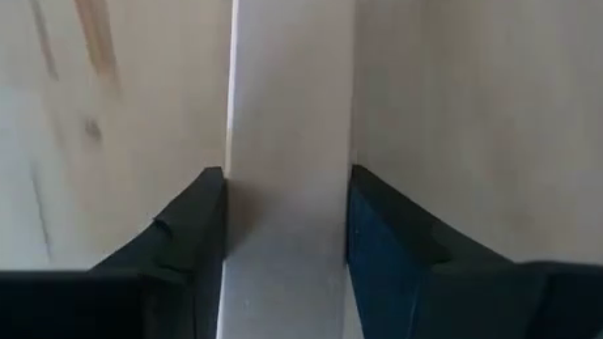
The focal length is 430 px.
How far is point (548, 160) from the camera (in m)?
0.126
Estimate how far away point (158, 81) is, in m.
0.123
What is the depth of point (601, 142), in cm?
12.7
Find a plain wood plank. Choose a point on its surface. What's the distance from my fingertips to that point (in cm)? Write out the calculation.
Where the fingertips would meet: at (284, 190), depth ≈ 11.0 cm
Plain wood plank: at (287, 160), depth ≈ 9.2 cm
Forward = object depth - fingertip depth = 9.2 - 11.0 = -1.8 cm
Right of the fingertips ≈ -0.1 cm
Down from the fingertips ≈ -1.0 cm
Distance = √(forward² + right² + down²) = √((-1.8)² + (-0.1)² + (-1.0)²) = 2.1 cm
